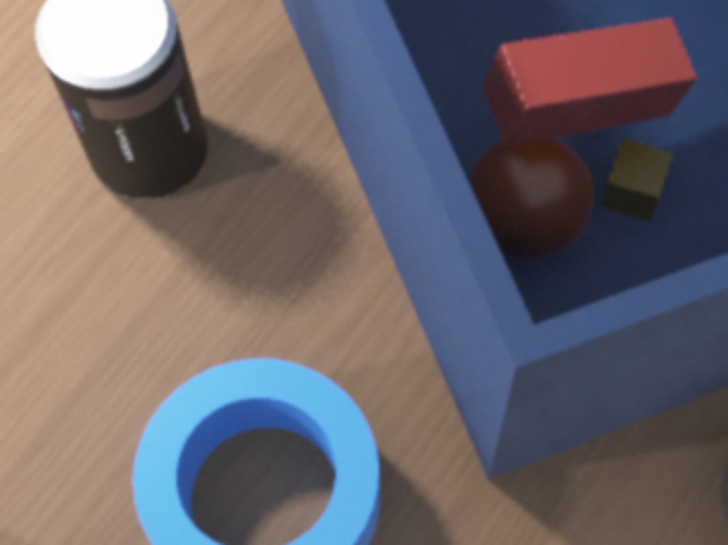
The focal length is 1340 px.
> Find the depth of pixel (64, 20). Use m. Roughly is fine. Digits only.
0.65
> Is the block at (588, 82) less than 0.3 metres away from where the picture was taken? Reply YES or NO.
NO.
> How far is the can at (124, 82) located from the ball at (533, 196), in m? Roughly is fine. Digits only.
0.21
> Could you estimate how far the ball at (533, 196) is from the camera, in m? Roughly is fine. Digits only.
0.67
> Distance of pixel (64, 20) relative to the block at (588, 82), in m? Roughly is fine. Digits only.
0.25
